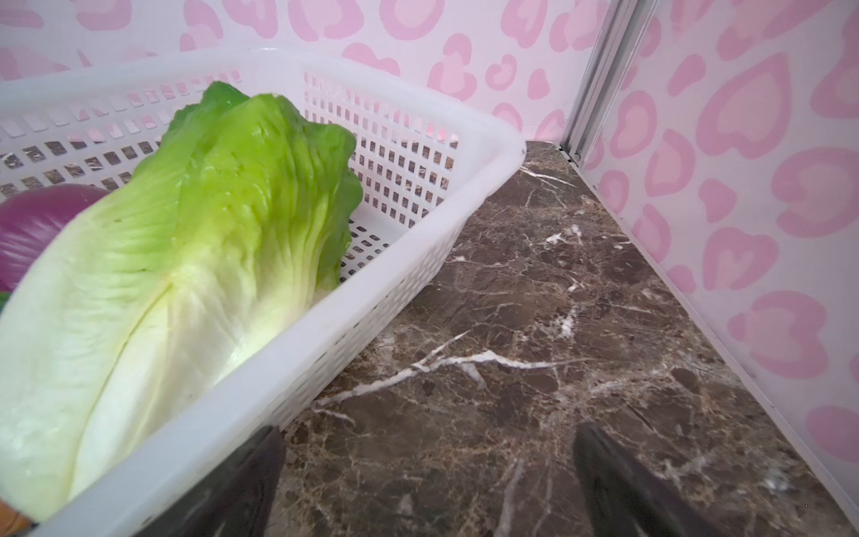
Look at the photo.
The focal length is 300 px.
What planar move lines the claw up with the cabbage located at (177, 274), no forward motion?
[1] right by 9 cm; up by 4 cm
[2] left by 9 cm; up by 4 cm
[3] left by 9 cm; down by 4 cm
[4] right by 9 cm; down by 4 cm
2
What planar move lines the claw up with the white perforated basket located at (85, 121), no forward motion?
[1] left by 22 cm; down by 8 cm
[2] right by 22 cm; down by 8 cm
[3] left by 22 cm; up by 8 cm
[4] right by 22 cm; up by 8 cm
3
How far does the TCP still need to travel forward to reach the level of the cabbage located at (177, 274)?
[1] 6 cm
[2] 3 cm
2
